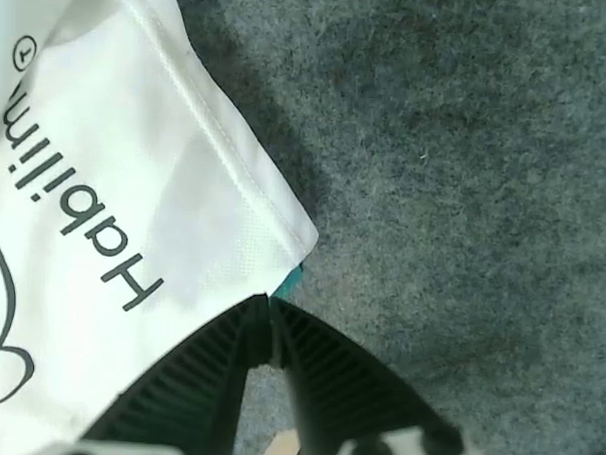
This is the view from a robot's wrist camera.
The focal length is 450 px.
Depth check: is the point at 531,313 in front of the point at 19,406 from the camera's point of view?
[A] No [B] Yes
[A] No
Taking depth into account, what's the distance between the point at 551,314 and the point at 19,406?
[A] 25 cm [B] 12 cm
[A] 25 cm
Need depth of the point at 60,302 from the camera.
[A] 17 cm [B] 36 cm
[A] 17 cm
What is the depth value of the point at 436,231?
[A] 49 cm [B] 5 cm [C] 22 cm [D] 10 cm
[C] 22 cm
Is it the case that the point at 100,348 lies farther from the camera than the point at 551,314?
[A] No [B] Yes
[A] No
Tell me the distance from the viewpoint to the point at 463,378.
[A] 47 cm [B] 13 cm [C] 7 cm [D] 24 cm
[D] 24 cm
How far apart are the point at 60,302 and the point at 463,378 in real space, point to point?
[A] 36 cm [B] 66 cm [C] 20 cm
[C] 20 cm
